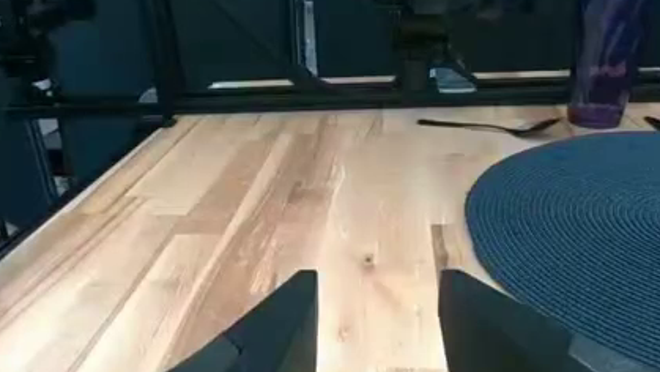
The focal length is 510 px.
Q1. I'm trying to tell which is farther from the camera, the spot at <432, 355> or the spot at <454, 238>.
A1. The spot at <454, 238> sits farther back.

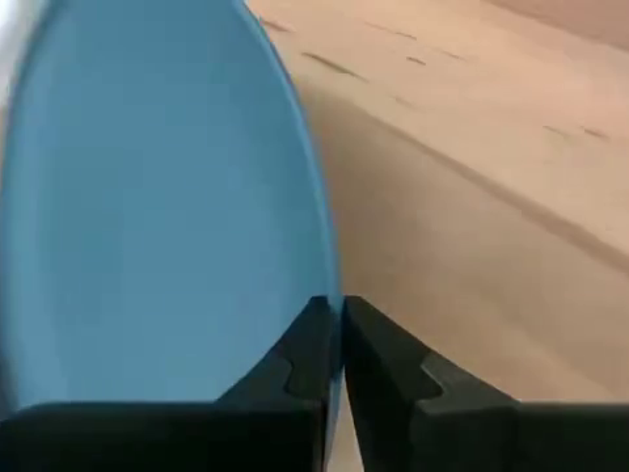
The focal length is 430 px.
Q2. I'm trying to tell which is farther from the camera, the spot at <315, 310> or the spot at <410, 142>.
A2. The spot at <410, 142> sits farther back.

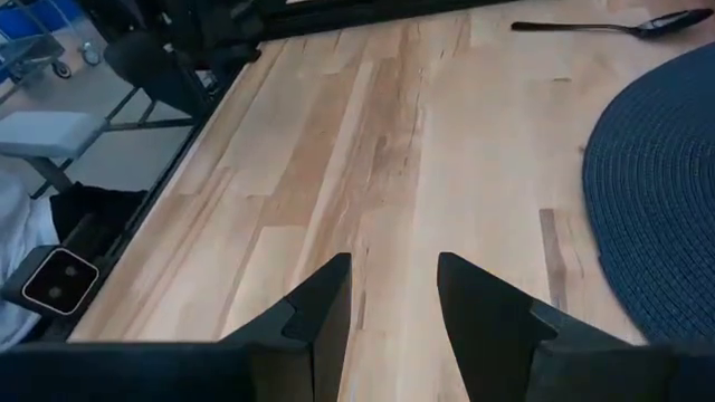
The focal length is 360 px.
Q3. I'm trying to tell which is farther from the camera, the spot at <580, 85> or the spot at <468, 217>.
A3. The spot at <580, 85> sits farther back.

